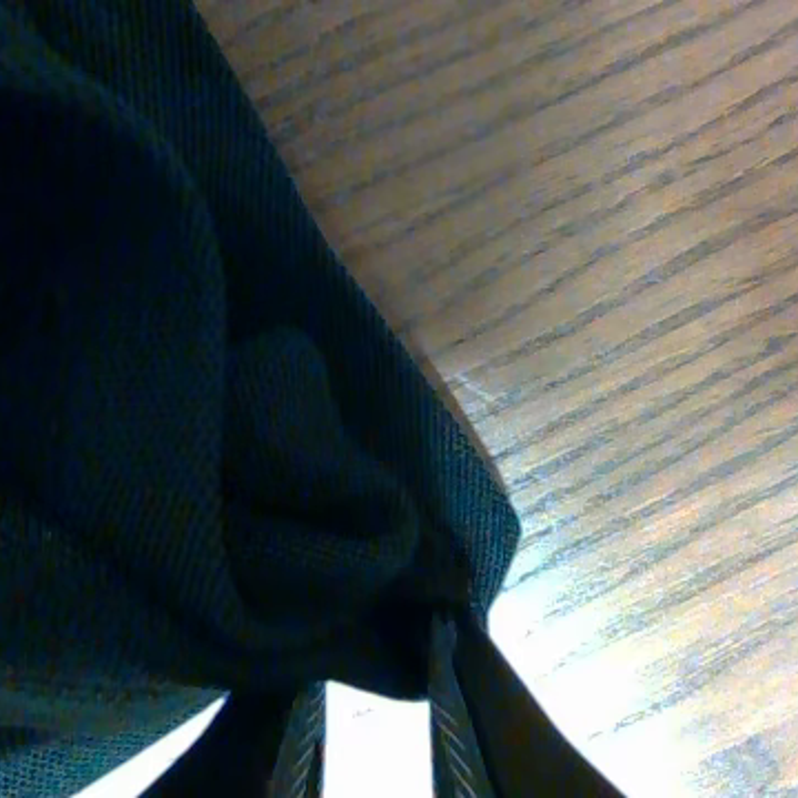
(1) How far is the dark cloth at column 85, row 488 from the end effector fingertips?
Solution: Approx. 4.4 centimeters
